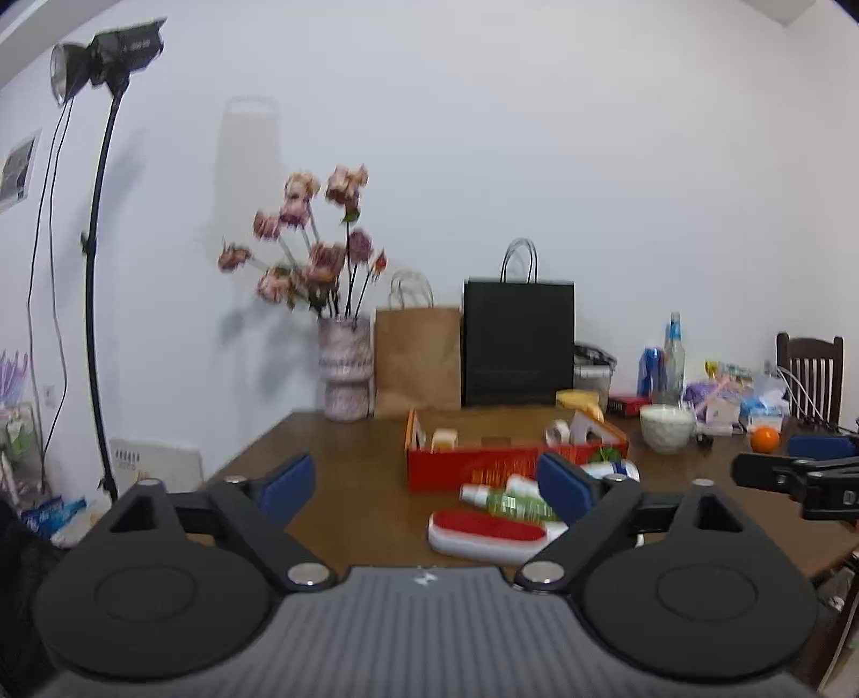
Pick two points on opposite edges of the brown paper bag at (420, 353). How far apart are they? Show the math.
True size ≈ 20.8 cm
Opposite edges: (375, 353), (460, 353)
Apparent size = 460 - 375 = 85 px
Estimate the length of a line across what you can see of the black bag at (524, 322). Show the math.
True size ≈ 26.0 cm
Opposite edges: (463, 322), (574, 322)
Apparent size = 574 - 463 = 111 px
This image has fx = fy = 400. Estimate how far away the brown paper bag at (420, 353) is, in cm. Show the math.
Depth = focal length × true size / apparent size = 400 × 20.8 / 85 = 97.9 cm
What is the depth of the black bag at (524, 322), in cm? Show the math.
Depth = focal length × true size / apparent size = 400 × 26.0 / 111 = 93.7 cm
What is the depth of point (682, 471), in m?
0.56
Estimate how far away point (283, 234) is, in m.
0.97
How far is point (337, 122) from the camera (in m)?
0.95
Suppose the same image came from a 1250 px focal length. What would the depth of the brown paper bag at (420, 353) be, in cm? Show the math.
Depth = focal length × true size / apparent size = 1250 × 20.8 / 85 = 305.9 cm
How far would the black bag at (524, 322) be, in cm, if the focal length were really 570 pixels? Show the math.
Depth = focal length × true size / apparent size = 570 × 26.0 / 111 = 133.5 cm
